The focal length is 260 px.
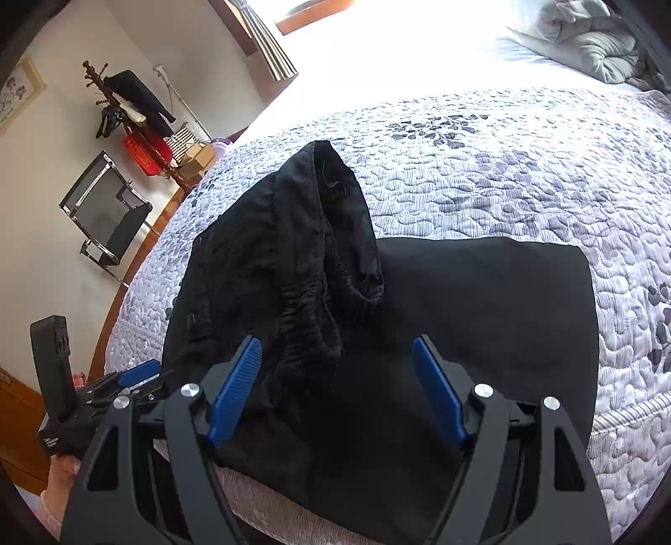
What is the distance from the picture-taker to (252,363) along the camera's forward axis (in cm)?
10.5

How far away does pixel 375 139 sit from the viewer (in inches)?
16.02

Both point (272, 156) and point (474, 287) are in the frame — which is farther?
point (272, 156)

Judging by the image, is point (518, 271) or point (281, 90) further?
point (281, 90)

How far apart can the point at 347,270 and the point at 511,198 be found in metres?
0.20

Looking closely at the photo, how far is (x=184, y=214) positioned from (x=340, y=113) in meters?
0.49

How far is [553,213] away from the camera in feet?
0.62

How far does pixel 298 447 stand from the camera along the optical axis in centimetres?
15.1

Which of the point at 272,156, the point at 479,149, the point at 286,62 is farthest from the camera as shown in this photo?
the point at 286,62

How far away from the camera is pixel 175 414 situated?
0.186 feet

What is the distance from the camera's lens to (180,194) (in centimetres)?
203.6

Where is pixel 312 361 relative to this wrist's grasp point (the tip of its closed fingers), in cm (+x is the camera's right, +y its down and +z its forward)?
(-1.7, 2.0, 2.9)

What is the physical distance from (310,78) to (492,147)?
1.16 meters

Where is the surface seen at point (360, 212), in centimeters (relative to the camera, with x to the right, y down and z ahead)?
(1.8, -4.7, 19.2)

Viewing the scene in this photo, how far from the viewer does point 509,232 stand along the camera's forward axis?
0.21 metres

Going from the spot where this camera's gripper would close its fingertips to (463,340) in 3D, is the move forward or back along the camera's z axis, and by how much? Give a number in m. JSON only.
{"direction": "forward", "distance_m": 0.024}

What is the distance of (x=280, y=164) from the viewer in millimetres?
477

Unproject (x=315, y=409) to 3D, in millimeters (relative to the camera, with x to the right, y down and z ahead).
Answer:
(-16, 96, 164)

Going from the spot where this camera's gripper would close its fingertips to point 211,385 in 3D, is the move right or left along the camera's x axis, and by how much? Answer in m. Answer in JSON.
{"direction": "left", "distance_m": 0.046}

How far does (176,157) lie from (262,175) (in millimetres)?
2000

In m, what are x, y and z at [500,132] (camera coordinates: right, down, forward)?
(0.252, -0.219, 0.292)

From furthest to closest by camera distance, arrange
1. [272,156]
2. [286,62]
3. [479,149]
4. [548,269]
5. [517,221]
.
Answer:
[286,62] → [272,156] → [479,149] → [517,221] → [548,269]

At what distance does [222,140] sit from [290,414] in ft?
9.11

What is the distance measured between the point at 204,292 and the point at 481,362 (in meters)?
0.23

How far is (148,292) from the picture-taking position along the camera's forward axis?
41.6cm

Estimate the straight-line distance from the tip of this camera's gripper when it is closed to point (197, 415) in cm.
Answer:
8.1
